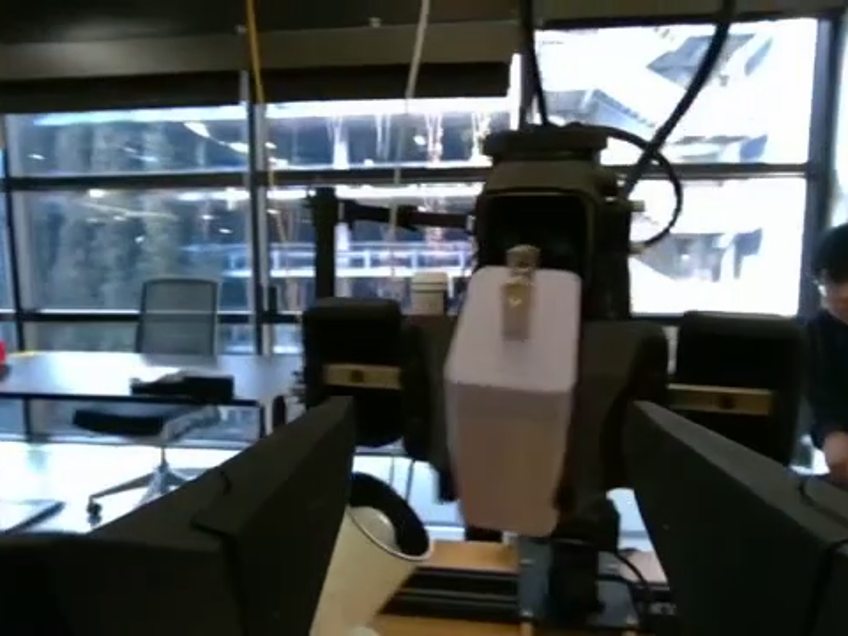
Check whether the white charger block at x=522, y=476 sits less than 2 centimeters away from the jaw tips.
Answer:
no
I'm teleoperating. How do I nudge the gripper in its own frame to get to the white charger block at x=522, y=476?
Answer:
right 1.1 centimeters; down 2.6 centimeters; forward 2.0 centimeters
